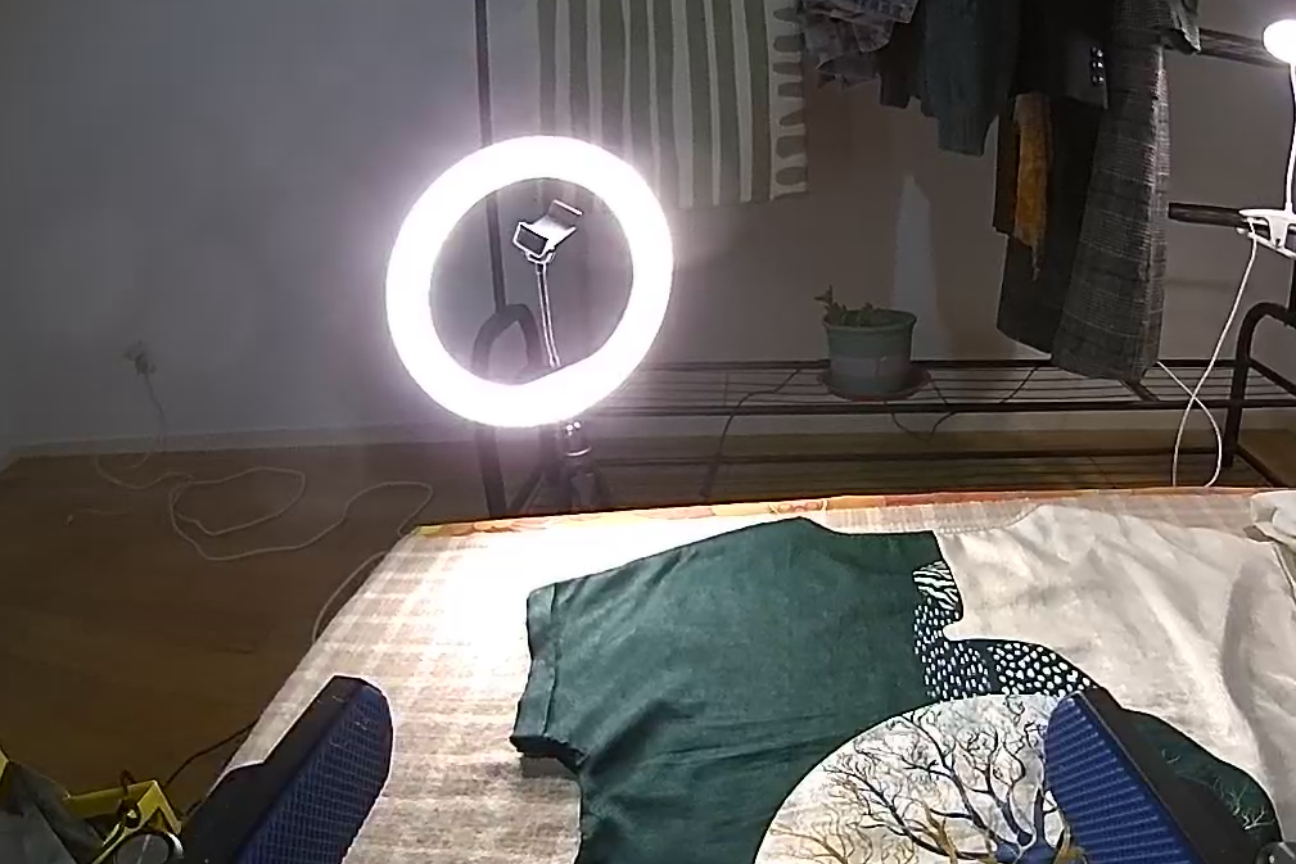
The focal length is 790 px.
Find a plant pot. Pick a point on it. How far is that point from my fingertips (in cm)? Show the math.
Where the fingertips would meet: pixel (709, 671), depth: about 13.1 cm
Plant pot: pixel (868, 357), depth: about 122.3 cm
Forward = object depth - fingertip depth = 122.3 - 13.1 = 109.2 cm
Right of the fingertips: about 24.8 cm
Down from the fingertips: about -20.4 cm
Distance = sqrt(forward^2 + right^2 + down^2) = sqrt(109.2^2 + 24.8^2 + (-20.4)^2) = 113.8 cm
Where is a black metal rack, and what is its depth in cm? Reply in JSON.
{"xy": [725, 392], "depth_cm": 130.3}
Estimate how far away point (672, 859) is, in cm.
37.0
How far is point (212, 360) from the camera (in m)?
1.769
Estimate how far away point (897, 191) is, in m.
1.519
